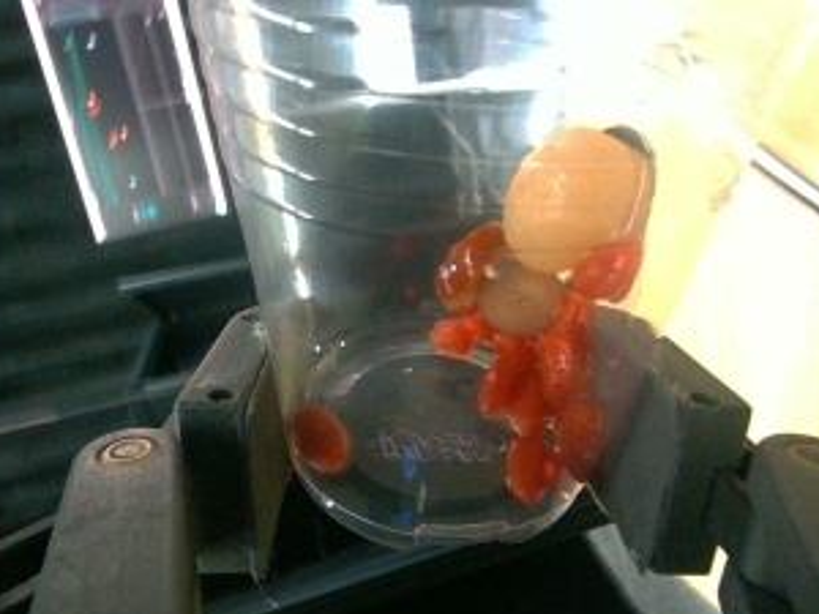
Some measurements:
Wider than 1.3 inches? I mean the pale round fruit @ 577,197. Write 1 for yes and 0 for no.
0
